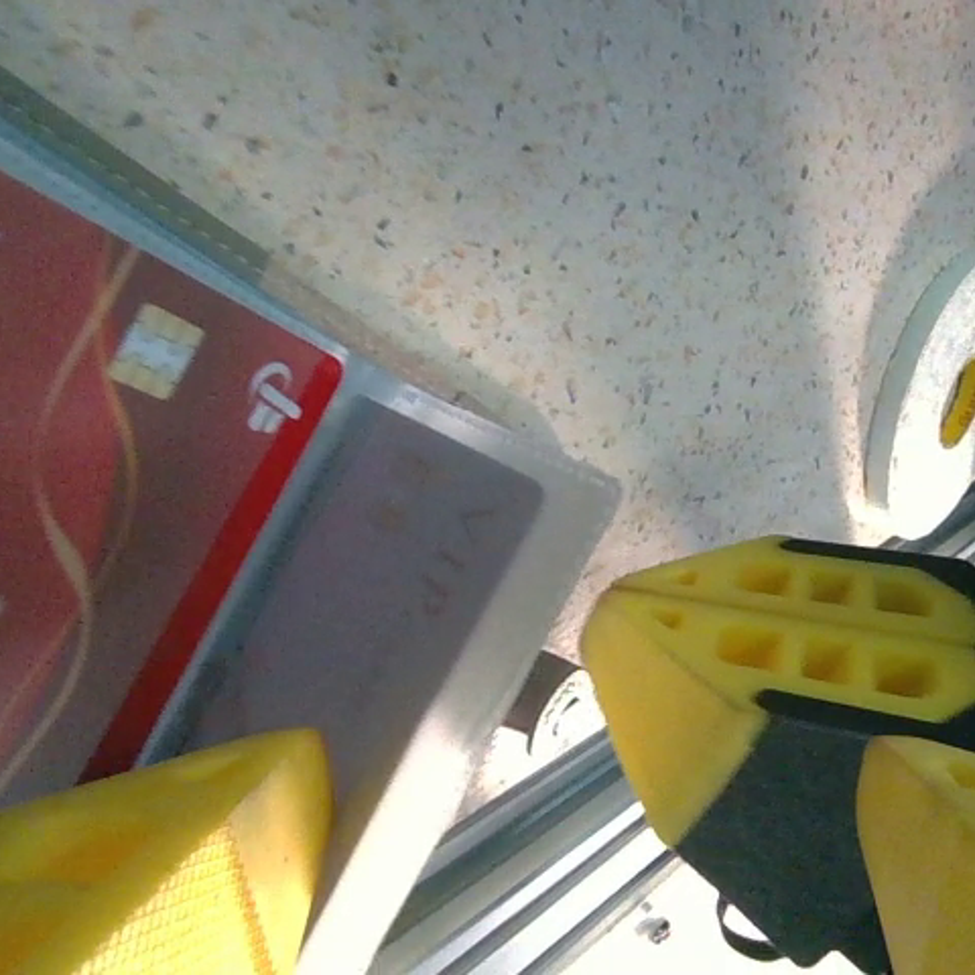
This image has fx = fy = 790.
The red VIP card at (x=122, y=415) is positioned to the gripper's left.
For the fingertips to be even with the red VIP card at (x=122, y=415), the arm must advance 0.027 m.
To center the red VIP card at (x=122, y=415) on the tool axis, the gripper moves 0.062 m to the left and 0.034 m up.
